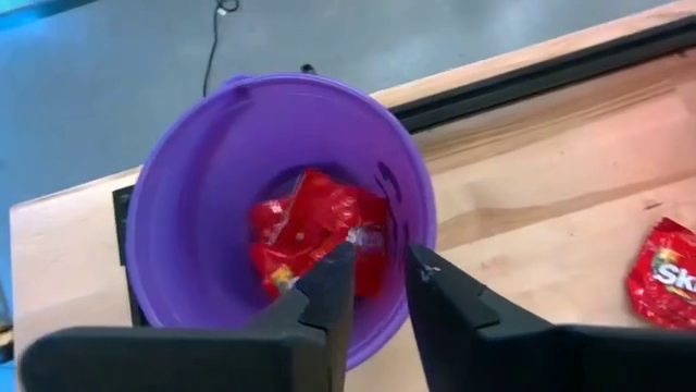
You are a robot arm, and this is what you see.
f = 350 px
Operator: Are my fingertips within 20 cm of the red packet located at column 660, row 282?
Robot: no
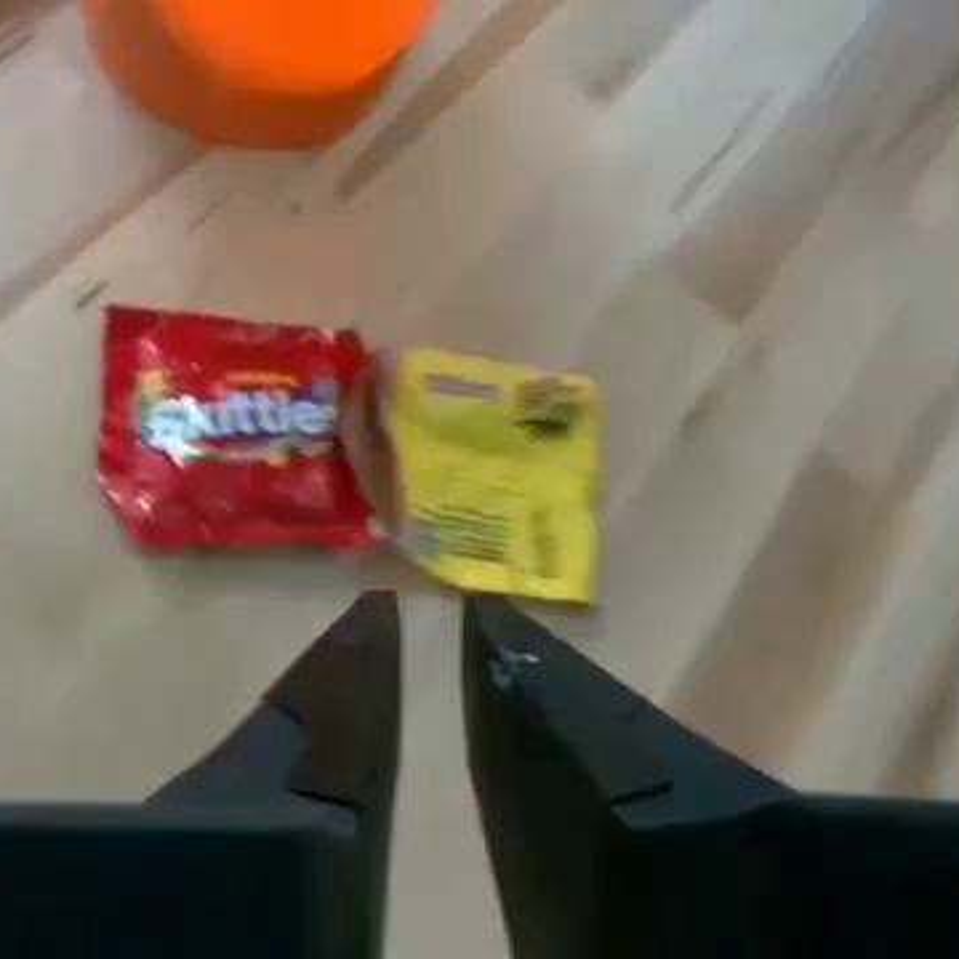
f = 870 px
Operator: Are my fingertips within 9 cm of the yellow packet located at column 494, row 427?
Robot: no
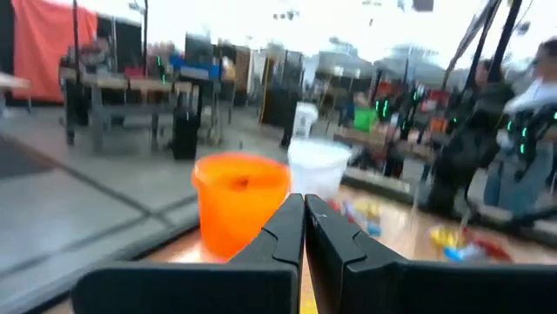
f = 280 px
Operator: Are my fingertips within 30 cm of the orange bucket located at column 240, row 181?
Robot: no
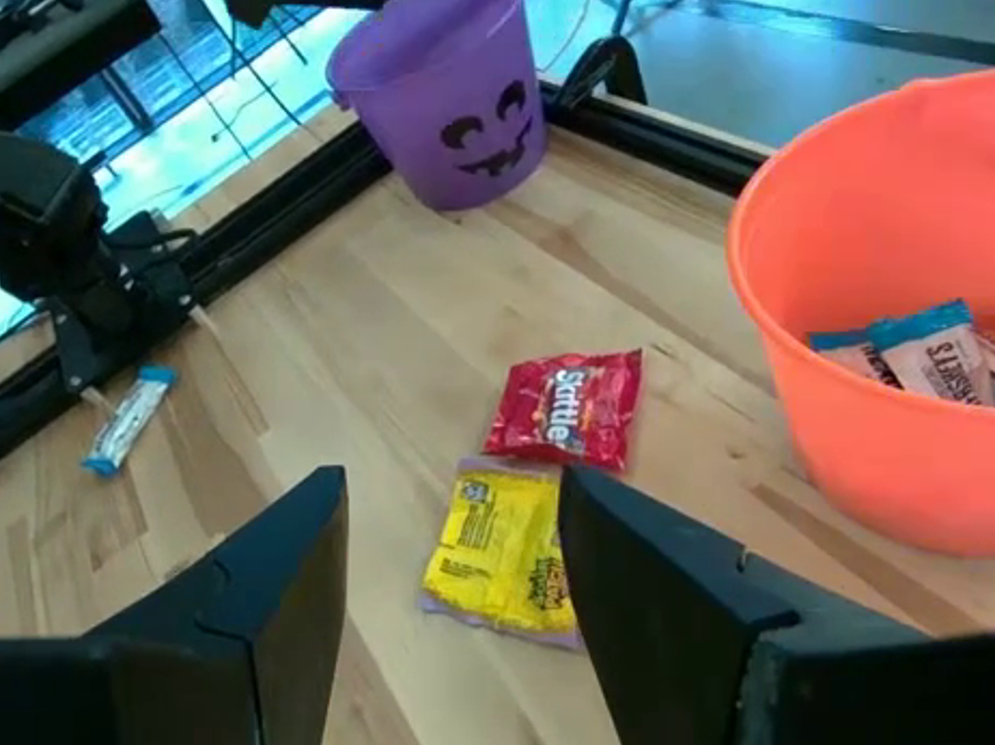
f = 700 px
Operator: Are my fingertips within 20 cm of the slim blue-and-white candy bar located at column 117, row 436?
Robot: no
